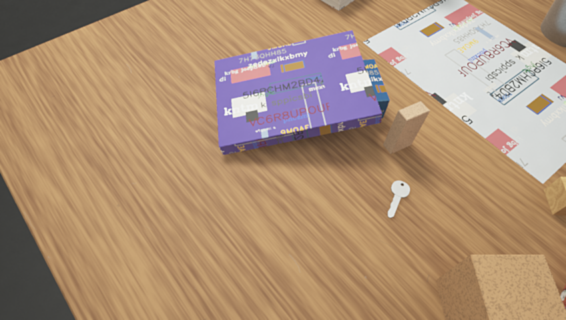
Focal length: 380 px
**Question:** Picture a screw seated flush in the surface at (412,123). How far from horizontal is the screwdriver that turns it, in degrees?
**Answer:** 0

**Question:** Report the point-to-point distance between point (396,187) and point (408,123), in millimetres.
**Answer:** 73

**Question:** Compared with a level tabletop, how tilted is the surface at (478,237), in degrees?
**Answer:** 0

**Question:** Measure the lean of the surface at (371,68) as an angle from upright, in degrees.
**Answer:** 90

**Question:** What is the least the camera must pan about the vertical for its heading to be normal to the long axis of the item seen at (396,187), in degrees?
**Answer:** 62

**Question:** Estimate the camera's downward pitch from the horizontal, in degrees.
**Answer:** 57

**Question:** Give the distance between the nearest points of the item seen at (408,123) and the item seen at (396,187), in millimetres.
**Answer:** 37

